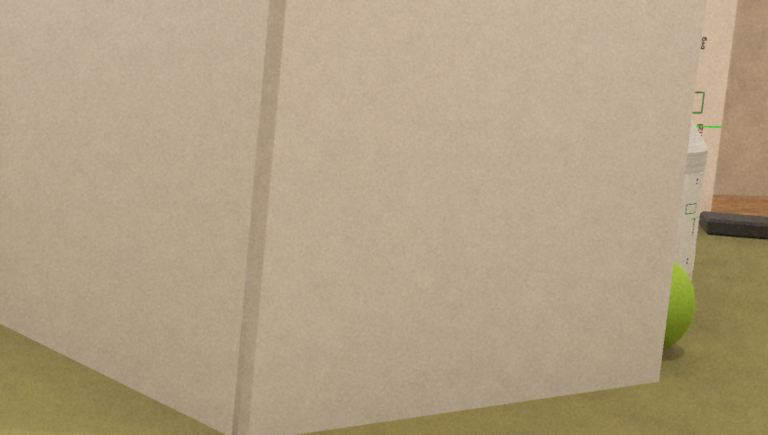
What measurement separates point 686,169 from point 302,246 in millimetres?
435

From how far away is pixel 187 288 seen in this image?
1.173 meters

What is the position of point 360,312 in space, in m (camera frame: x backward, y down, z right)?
(-1.175, 0.046, -0.012)

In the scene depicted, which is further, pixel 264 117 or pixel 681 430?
pixel 681 430

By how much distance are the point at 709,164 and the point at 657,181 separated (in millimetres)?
872

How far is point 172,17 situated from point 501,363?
250 millimetres

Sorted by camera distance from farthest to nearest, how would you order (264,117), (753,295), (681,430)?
(753,295), (681,430), (264,117)

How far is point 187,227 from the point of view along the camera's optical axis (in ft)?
3.837

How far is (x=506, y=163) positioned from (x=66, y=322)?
0.810 feet

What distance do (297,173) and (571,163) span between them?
0.180m

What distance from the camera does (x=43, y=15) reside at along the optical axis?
1.260m

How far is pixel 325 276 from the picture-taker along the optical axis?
1.155m

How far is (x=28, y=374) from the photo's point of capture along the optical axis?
122.2 centimetres

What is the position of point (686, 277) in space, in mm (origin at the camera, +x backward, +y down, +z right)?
(-1373, 34, 173)

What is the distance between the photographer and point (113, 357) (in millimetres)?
1227

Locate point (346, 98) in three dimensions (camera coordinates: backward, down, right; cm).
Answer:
(-113.9, -5.6, -1.8)

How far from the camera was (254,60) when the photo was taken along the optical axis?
111.9 cm

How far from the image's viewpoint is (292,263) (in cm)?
114.0

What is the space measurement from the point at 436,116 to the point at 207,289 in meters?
0.141

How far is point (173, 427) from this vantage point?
1158mm

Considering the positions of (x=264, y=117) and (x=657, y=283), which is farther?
(x=657, y=283)

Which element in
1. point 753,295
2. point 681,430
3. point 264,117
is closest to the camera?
point 264,117

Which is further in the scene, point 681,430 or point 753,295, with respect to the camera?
point 753,295
